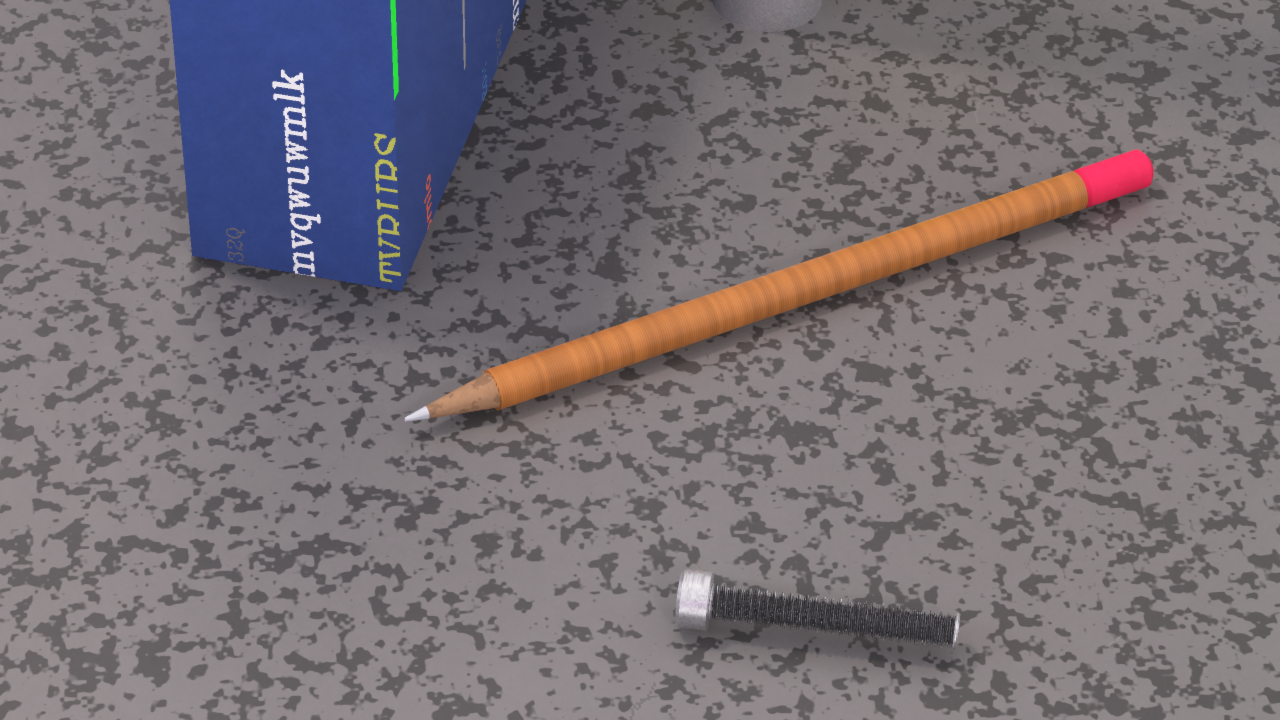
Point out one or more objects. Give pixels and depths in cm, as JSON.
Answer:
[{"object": "bolt", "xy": [800, 612], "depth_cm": 57.1}]

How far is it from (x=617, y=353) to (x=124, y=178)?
0.335 ft

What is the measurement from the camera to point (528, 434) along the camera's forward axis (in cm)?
60.9

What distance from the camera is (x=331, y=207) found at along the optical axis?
62.4cm

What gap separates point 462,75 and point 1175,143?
5.15 inches

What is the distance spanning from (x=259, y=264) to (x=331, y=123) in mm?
37

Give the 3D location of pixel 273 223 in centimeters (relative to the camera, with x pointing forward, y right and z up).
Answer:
(63.0, -6.3, 2.3)

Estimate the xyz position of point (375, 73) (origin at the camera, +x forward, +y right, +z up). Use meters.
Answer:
(0.602, -0.043, 0.047)

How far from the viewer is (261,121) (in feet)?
2.017

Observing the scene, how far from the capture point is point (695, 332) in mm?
621

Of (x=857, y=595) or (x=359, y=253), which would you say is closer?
(x=857, y=595)

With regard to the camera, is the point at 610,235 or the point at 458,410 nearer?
the point at 458,410

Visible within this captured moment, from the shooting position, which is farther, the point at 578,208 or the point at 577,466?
the point at 578,208

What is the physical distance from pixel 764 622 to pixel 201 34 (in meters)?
0.136

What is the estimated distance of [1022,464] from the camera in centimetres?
60.5

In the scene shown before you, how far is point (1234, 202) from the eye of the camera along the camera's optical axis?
65.6cm

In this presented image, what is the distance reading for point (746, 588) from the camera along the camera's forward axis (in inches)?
22.96

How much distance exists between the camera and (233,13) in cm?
60.1
